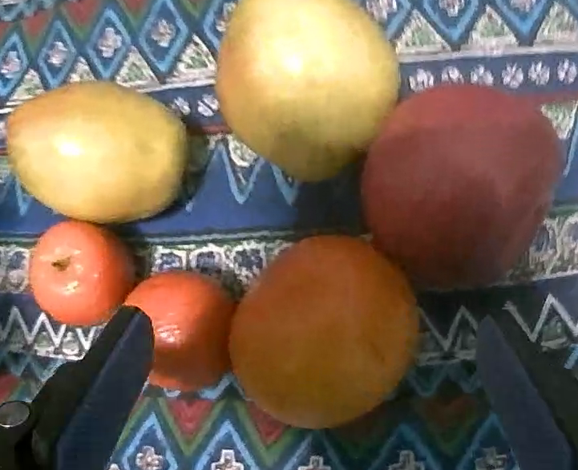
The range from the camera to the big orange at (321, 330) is 5.6 inches.
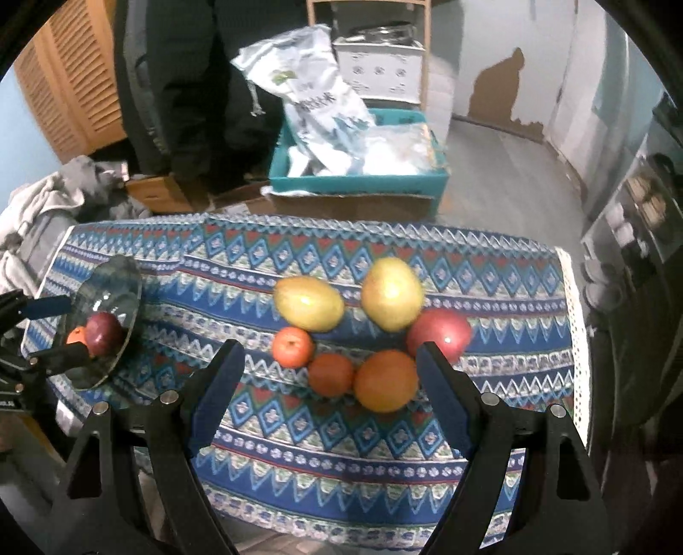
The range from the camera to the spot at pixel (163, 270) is 14.6 inches.
